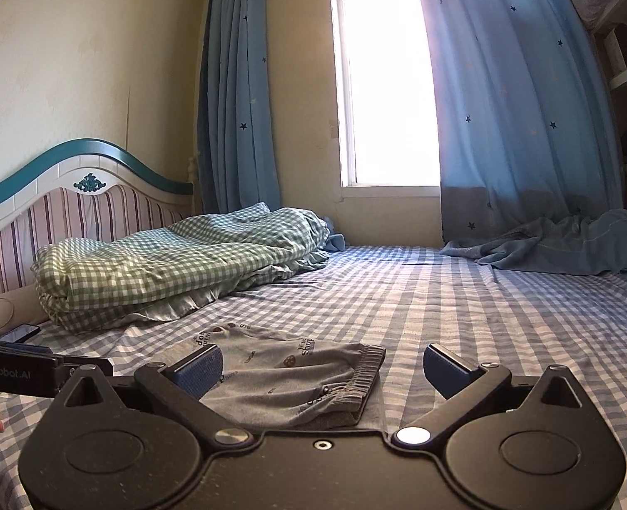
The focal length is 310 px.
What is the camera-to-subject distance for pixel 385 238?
4.698 ft

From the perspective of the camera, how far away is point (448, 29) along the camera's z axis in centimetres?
112.2

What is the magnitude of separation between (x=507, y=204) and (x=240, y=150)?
4.230ft

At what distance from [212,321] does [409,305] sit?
40.7cm

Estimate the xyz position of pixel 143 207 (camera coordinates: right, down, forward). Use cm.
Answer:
(-80.9, -23.4, 131.3)

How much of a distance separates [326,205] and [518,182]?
0.927 meters

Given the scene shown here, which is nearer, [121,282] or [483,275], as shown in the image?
[121,282]

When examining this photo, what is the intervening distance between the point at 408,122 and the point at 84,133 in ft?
4.907

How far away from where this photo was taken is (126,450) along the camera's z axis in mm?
44

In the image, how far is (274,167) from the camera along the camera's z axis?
5.088 ft

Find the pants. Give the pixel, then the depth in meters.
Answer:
(286, 380), 0.328 meters

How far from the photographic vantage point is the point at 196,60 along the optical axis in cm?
163.1

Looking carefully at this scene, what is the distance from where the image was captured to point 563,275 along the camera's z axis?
0.743 meters

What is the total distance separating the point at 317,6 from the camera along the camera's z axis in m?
1.349

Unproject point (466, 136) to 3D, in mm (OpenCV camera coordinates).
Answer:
(690, -552, 1233)

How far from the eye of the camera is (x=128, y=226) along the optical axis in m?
1.214

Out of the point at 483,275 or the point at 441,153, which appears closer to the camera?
the point at 483,275
